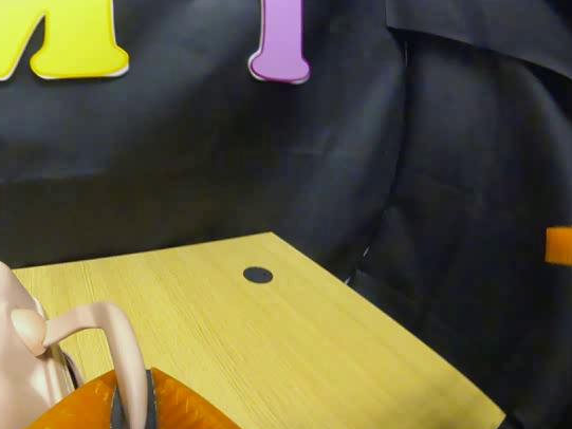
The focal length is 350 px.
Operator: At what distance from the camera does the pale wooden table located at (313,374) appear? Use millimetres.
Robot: Looks like 359 millimetres.
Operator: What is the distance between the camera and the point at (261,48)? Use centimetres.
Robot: I'd estimate 49 centimetres.
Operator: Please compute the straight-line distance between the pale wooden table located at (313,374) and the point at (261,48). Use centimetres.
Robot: It comes to 53 centimetres.
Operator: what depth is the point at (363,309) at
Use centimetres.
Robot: About 51 centimetres.
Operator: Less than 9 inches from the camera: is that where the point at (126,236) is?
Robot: No
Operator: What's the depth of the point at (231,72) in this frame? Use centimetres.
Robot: Around 48 centimetres.
